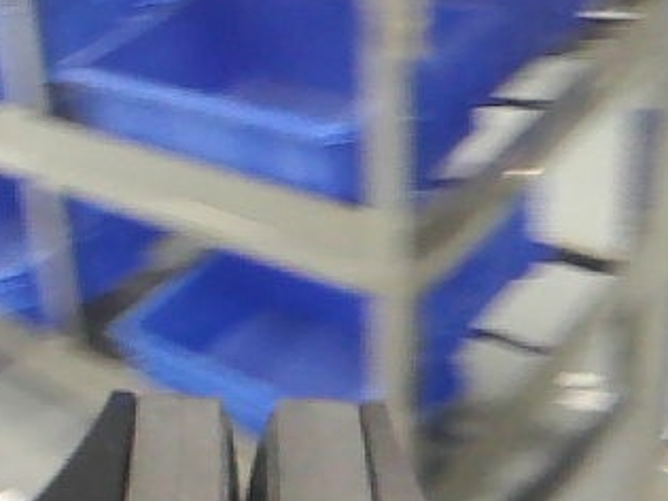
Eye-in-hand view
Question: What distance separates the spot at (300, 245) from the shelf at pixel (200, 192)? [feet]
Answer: Approximately 0.5 feet

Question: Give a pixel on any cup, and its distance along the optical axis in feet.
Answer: I can't see the cup here.

